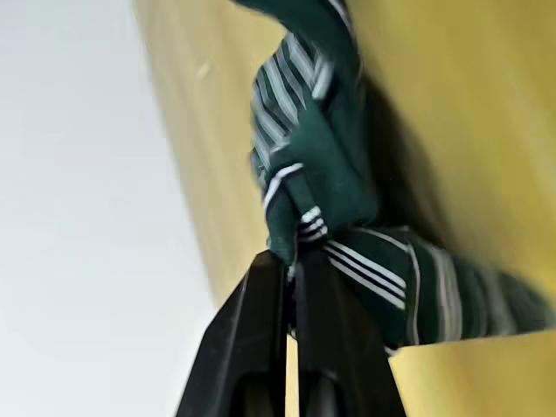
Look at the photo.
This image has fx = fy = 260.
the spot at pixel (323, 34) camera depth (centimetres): 15.8
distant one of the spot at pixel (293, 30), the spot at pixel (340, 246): spot at pixel (293, 30)
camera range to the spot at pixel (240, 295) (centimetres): 6.7
